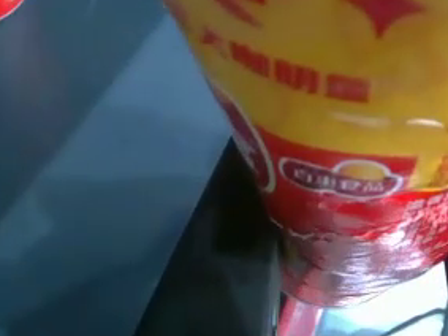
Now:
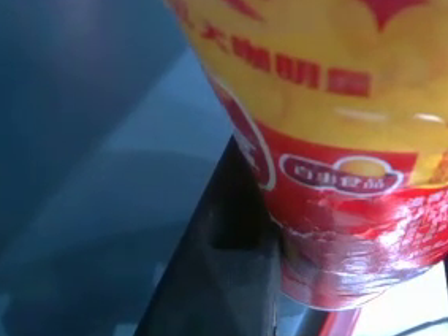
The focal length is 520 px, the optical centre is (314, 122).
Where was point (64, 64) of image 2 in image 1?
out of view
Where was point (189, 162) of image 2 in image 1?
[123, 191]
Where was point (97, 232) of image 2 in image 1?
[29, 274]
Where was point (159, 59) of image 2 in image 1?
[88, 89]
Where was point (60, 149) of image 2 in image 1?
out of view
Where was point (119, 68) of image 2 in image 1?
[47, 103]
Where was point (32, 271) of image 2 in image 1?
out of view
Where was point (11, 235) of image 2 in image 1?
out of view
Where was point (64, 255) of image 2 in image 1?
out of view
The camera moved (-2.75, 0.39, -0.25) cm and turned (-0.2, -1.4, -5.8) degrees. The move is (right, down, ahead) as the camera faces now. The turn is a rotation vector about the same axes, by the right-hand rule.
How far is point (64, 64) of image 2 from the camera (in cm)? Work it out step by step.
Match in image 1: out of view, so can't triangulate
Estimated depth ≈ 27.0 cm
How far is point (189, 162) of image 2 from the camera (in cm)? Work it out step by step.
Match in image 1: (123, 191)
Lens distortion: small
With the camera's turn undone = (123, 191) rotated by (0.2, 1.4, 5.8) degrees = (132, 170)
Disparity in x = 132 - 189 = -57 px
Pixels from centre = 132 - 314 = -182 px
Depth = (focal length × move right - pixels from centre × move ahead) / disparity = (520 × (-2.75) - (-182) × (-0.25)) / (-57) = (-1430 - 45.5) / (-57) = -1475.5 / (-57) = 25.9 cm
